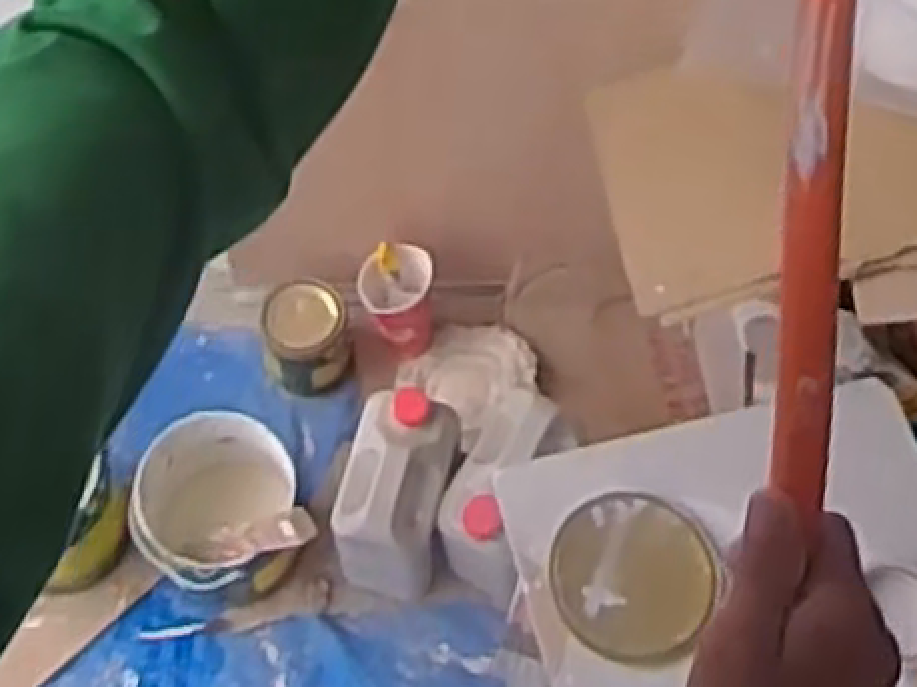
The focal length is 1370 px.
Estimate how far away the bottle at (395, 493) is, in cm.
152.3
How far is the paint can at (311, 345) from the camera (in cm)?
167.7
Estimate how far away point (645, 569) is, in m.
1.257
